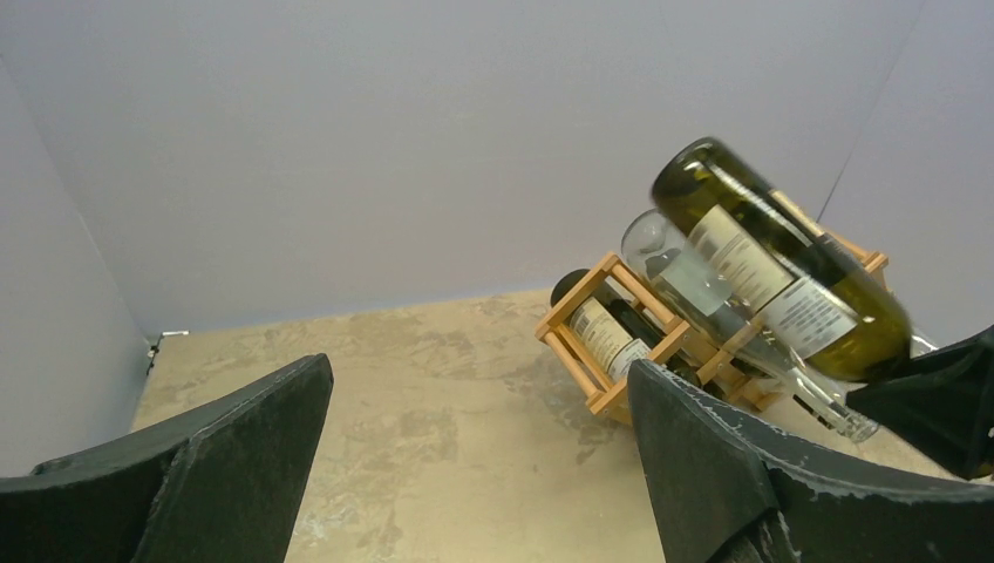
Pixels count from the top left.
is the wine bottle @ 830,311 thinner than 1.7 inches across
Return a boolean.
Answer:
False
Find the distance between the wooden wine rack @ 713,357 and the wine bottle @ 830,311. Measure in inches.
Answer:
8.1 inches.
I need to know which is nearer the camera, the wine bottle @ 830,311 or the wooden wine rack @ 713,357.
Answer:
The wine bottle.
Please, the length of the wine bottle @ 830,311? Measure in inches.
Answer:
8.6 inches.
